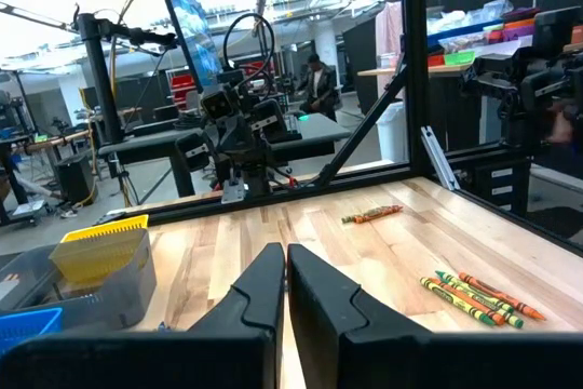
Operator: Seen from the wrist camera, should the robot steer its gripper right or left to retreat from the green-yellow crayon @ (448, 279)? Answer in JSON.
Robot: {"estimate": "left"}
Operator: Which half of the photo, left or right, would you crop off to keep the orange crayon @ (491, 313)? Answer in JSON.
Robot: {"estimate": "left"}
